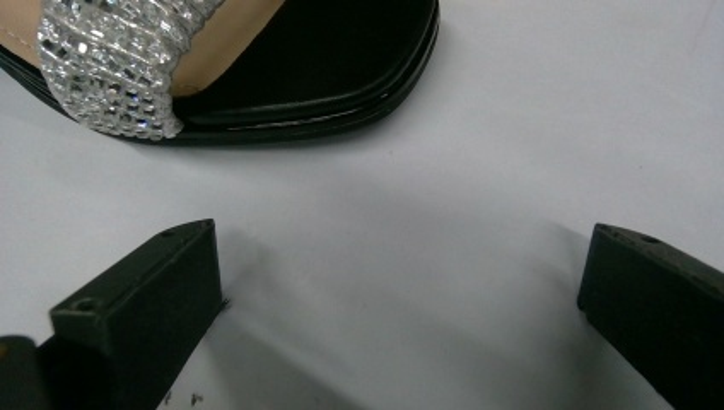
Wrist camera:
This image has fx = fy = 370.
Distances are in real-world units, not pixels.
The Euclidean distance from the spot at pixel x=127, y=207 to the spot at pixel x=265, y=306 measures 2.1 in.
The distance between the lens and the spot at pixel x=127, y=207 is 4.4 in.
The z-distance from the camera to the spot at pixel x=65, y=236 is 4.3 in.
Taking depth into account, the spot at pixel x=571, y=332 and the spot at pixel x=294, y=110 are 3.9 in apart.
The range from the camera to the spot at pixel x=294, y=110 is 4.3 in.
